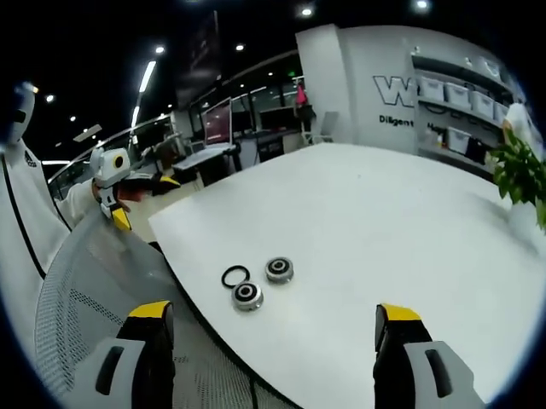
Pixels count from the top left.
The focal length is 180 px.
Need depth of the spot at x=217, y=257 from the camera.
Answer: 31.4cm.
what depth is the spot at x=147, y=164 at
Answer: 299.1cm.
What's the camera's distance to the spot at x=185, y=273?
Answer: 28.4cm.
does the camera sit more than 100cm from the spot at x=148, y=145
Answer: Yes.
